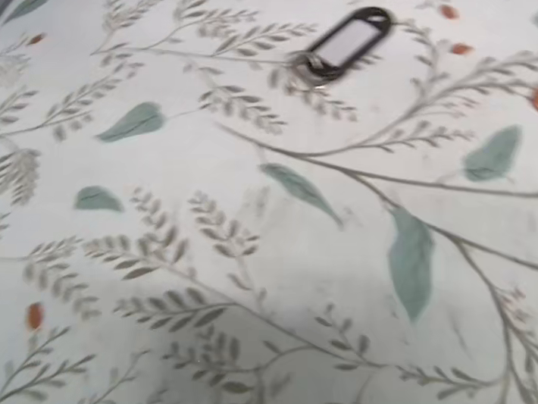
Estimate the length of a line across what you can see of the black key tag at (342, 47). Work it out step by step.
True size ≈ 5.3 cm
Opposite edges: (300, 77), (390, 14)
Size in pixels = √((390 − 300)² + (77 − 14)²) = 110 px
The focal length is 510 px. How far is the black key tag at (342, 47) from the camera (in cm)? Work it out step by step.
Depth = focal length × true size / size in pixels = 510 × 5.3 / 110 = 24.6 cm
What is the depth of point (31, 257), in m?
0.202
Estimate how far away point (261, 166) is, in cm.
20.8
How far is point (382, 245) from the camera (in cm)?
18.1
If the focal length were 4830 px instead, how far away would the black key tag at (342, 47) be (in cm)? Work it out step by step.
Depth = focal length × true size / size in pixels = 4830 × 5.3 / 110 = 232.7 cm
